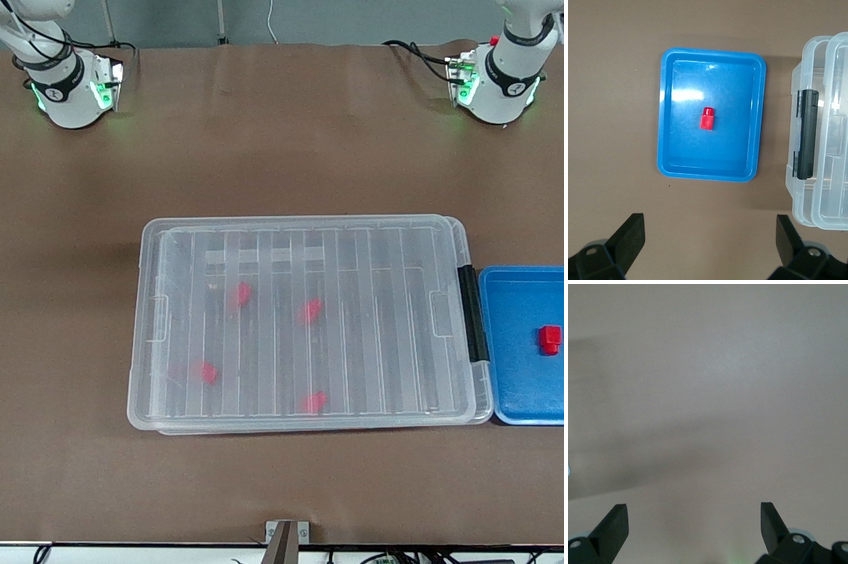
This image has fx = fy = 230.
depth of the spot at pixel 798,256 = 10 centimetres
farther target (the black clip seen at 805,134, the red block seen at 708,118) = The red block
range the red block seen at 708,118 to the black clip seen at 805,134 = 25 centimetres
